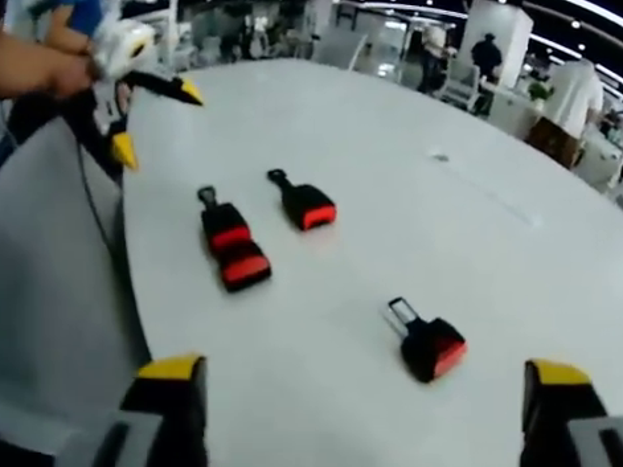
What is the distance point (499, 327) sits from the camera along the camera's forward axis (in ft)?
0.834

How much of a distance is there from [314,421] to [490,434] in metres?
0.162

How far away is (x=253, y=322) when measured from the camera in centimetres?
25.7

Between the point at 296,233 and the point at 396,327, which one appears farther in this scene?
the point at 296,233

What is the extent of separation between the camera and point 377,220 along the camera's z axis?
1.268 ft

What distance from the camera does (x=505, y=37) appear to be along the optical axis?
267.6cm

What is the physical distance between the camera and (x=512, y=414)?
175 mm

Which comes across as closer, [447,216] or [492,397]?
[492,397]

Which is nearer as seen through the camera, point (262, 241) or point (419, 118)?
point (262, 241)

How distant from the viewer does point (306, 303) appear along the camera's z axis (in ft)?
0.907

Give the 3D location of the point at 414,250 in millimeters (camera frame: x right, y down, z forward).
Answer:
(132, 22, 343)

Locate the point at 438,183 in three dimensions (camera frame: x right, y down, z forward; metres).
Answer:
(0.238, -0.098, 0.486)

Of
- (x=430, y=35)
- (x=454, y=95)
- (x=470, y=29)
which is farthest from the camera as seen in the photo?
(x=430, y=35)

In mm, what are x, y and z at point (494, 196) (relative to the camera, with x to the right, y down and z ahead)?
(366, -80, 476)

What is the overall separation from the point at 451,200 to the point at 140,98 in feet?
4.140

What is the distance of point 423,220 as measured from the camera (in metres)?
0.394

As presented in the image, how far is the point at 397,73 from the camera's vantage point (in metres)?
4.294

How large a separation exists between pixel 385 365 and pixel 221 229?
222mm

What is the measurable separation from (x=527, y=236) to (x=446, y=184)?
0.185 m

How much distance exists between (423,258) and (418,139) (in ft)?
1.443

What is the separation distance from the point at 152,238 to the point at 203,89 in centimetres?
91.5

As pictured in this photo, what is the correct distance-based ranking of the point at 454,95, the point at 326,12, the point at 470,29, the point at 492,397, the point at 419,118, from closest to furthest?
the point at 492,397 < the point at 419,118 < the point at 454,95 < the point at 470,29 < the point at 326,12

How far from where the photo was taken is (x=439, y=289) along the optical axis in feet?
0.972
